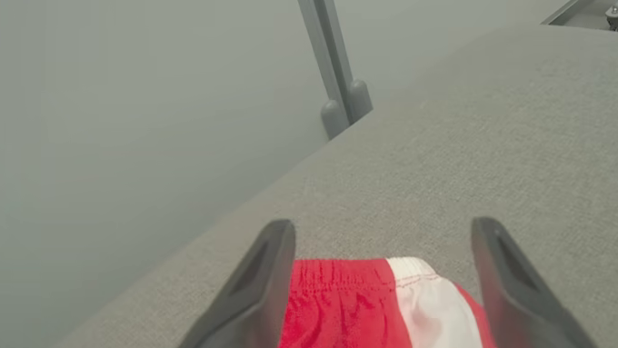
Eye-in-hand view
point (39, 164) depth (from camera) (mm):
536
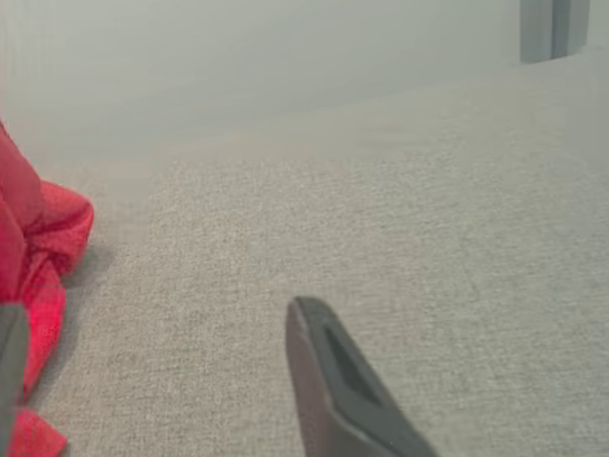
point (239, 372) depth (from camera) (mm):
220
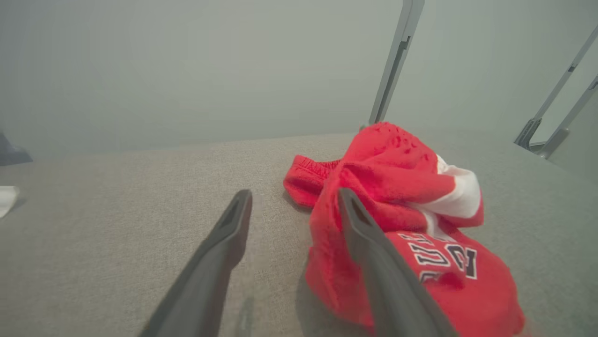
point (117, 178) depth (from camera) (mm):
248
